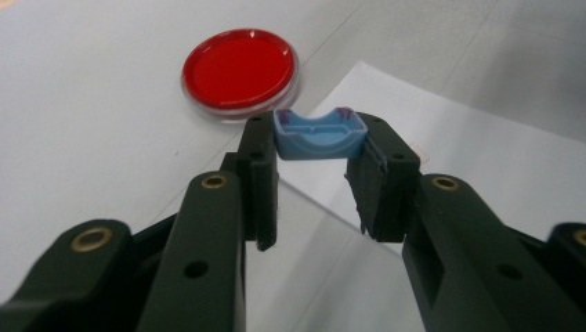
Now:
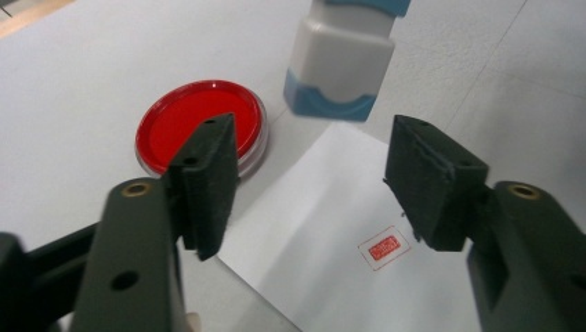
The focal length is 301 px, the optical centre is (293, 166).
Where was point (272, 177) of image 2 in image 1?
[307, 109]
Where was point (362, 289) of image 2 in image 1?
hidden
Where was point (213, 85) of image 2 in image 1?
[251, 34]
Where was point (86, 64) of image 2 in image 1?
[119, 20]
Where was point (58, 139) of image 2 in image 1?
[107, 84]
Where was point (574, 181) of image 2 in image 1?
[559, 107]
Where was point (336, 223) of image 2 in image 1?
hidden
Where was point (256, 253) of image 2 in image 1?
[299, 166]
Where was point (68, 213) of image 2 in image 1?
[129, 142]
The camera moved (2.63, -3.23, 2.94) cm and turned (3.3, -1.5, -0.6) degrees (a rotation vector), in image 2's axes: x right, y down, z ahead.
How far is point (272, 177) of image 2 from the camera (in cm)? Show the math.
In image 1: (307, 109)
Lens distortion: small
Without the rotation = (307, 109) rotated by (-3.3, 1.5, 0.6) degrees = (315, 127)
Disparity in y = 127 − 177 = -50 px
Pixels from centre = 127 − 166 = -39 px
Depth = (focal length × move down − pixels from centre × move ahead) / disparity = (301 × (-3.23) − (-39) × 2.94) / (-50) = (-972.23 − (-114.66)) / (-50) = -857.57 / (-50) = 17.2 cm
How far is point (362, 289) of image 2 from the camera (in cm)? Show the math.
In image 1: hidden, so can't triangulate
Estimated depth ≈ 13.2 cm
